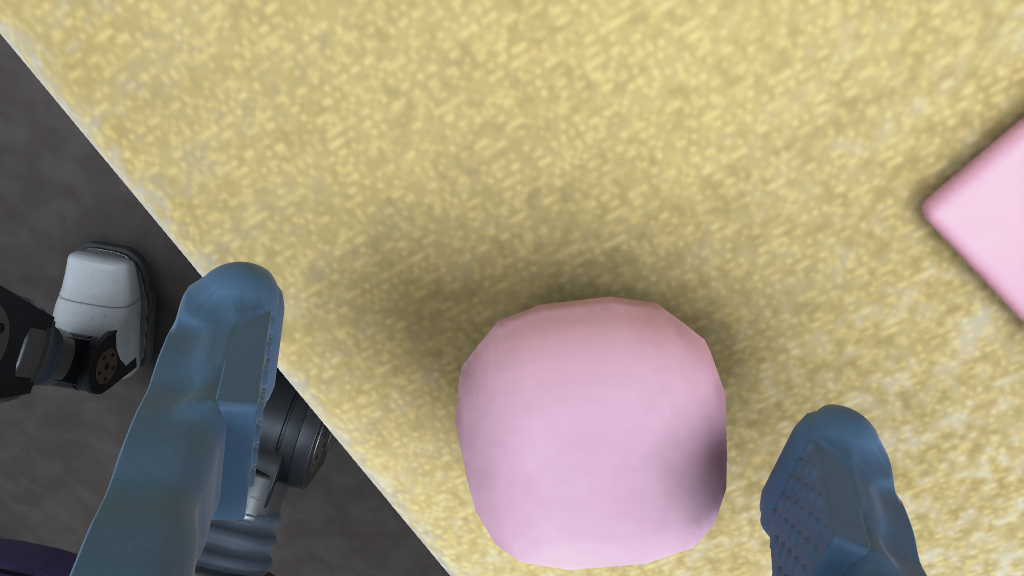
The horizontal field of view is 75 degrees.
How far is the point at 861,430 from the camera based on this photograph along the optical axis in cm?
12.2

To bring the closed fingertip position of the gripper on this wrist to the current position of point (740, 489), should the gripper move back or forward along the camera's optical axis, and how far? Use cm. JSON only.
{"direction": "forward", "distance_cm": 3.9}

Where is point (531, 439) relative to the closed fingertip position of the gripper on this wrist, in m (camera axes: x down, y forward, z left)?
(0.005, -0.017, 0.001)

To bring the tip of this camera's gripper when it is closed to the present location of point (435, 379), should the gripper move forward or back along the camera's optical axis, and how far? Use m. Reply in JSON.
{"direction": "forward", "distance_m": 0.029}

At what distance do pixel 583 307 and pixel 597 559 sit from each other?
48 mm

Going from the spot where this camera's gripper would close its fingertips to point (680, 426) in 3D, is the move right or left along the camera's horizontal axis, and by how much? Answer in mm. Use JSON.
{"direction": "right", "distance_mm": 25}

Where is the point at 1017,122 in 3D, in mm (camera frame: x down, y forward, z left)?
(-33, 132, -100)

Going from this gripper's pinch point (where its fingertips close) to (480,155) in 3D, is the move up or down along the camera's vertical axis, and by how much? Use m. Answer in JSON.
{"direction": "up", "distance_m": 0.049}

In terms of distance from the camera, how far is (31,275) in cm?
98.0

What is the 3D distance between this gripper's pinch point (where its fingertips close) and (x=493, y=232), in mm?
37

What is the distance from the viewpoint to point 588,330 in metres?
0.12

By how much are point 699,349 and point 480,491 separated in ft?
0.17

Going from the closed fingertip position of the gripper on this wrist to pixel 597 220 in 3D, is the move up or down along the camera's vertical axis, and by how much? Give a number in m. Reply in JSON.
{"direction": "up", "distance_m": 0.036}

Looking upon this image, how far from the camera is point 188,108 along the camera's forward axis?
0.14 metres

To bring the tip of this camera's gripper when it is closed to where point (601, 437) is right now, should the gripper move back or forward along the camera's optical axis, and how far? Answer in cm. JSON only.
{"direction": "back", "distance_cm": 1.9}

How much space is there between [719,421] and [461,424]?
4.9 centimetres

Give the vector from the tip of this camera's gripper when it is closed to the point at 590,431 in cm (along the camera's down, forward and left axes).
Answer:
(0.4, -1.9, -0.9)

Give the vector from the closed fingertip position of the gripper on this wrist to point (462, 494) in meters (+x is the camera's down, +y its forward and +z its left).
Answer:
(0.034, 0.043, 0.018)

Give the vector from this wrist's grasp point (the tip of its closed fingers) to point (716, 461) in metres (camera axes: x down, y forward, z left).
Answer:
(0.011, -0.010, -0.034)

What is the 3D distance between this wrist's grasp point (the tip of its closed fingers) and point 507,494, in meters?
0.02
